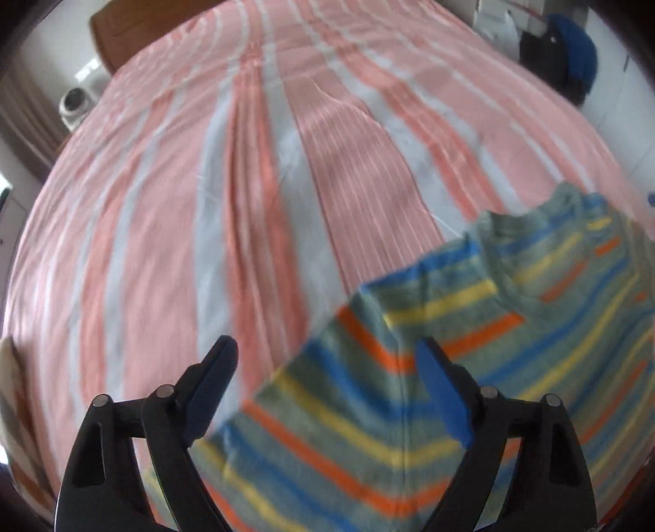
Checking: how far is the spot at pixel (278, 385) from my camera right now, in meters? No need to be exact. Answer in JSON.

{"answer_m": 0.13}

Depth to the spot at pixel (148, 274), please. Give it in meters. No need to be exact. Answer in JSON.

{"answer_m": 0.17}

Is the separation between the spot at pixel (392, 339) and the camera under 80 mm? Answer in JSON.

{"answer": false}

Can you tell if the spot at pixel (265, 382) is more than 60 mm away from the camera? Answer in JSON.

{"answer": true}

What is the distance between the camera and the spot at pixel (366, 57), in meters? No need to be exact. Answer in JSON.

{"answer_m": 0.30}

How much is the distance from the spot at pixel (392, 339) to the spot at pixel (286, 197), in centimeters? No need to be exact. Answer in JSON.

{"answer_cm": 12}

